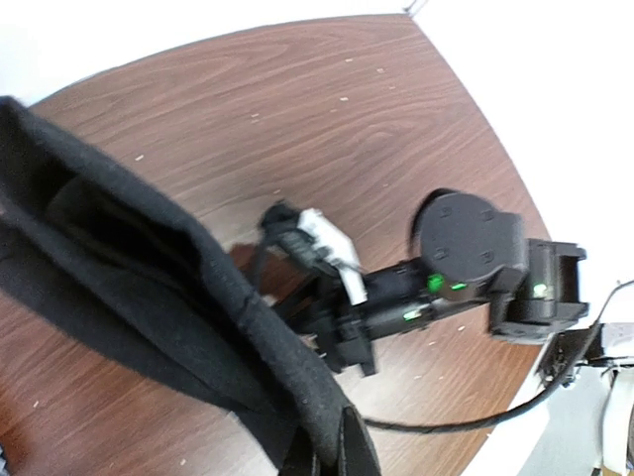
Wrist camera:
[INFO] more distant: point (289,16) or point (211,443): point (289,16)
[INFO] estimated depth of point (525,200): 582 millimeters
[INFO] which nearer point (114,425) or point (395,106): point (114,425)
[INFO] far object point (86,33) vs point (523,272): point (86,33)
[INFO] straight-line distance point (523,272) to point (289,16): 495 millimeters
